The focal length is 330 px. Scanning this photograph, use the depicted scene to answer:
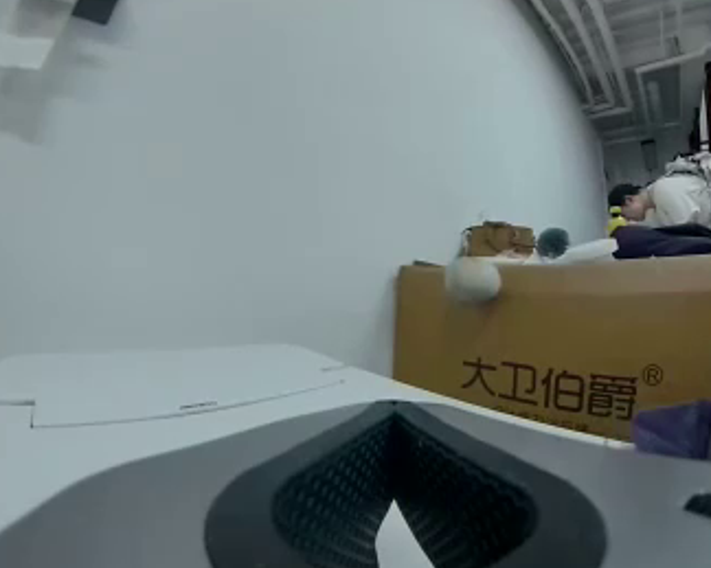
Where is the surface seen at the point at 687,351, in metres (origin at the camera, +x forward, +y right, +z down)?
(0.353, 0.488, 0.119)

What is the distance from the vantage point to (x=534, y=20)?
1.698m

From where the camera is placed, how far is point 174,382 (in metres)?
0.323

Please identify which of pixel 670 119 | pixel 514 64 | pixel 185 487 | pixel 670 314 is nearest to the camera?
pixel 185 487

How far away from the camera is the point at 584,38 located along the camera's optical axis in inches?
77.59

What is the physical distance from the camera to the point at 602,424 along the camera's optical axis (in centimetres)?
45.1

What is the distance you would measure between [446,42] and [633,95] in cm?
344.5

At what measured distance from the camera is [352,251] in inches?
29.99

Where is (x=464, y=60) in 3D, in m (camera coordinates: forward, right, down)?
(1.072, 0.412, -0.874)

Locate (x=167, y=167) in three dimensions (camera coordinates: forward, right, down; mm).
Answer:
(509, -322, -189)

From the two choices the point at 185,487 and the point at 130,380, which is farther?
the point at 130,380

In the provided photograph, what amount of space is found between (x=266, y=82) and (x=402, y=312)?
614mm

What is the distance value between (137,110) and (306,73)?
1.222ft

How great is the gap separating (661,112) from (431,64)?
410.4 cm

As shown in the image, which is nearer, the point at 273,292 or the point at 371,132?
the point at 273,292

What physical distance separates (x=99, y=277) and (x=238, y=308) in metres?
0.237

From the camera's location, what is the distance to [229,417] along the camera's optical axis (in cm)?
26.8

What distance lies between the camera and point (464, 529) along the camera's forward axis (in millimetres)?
74

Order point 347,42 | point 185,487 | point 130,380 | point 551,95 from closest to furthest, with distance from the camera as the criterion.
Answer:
point 185,487 < point 130,380 < point 347,42 < point 551,95

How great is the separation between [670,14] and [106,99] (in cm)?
399.0

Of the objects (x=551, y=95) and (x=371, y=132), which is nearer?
(x=371, y=132)

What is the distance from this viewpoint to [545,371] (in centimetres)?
53.4

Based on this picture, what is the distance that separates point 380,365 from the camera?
82.5 cm
